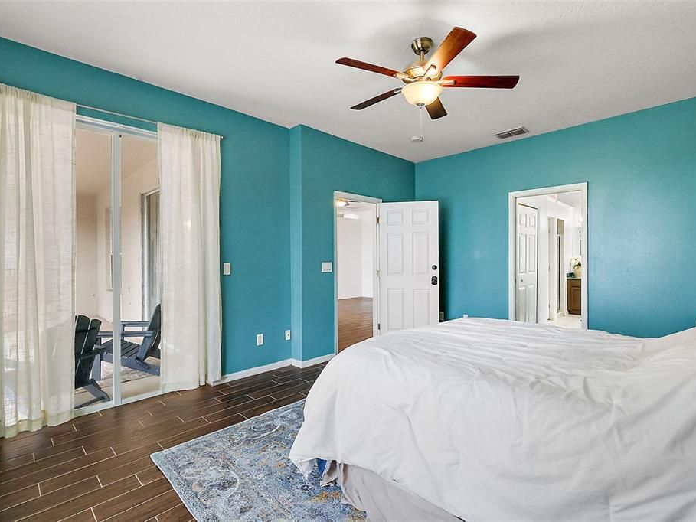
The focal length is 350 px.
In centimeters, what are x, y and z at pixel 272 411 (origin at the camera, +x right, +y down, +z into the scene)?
(-61, 121, 285)

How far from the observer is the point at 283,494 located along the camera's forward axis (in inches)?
71.5

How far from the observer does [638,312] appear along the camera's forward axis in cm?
361

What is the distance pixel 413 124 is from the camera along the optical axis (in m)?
3.98

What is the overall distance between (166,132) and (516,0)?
2.84 m

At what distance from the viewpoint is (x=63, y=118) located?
8.59 feet

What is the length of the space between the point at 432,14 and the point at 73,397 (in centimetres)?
365

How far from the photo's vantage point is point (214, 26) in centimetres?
228

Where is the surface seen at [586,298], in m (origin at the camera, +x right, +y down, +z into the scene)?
(2.69, 0.42, 3.94)

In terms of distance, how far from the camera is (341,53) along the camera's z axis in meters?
2.57

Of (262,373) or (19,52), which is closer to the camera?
(19,52)

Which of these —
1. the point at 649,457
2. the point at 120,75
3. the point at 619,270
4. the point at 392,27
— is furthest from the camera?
the point at 619,270

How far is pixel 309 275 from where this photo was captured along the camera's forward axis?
414 cm

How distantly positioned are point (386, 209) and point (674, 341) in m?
3.66

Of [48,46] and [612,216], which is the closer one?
[48,46]

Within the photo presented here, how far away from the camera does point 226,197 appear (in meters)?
3.59

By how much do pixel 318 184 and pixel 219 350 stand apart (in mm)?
2160

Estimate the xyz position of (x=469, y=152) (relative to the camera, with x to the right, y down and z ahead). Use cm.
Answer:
(172, -153, 496)

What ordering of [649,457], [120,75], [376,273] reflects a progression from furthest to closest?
[376,273]
[120,75]
[649,457]

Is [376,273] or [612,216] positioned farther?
[376,273]

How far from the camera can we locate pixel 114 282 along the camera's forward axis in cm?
297

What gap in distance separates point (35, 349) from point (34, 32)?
2135 mm

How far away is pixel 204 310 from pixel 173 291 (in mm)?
342
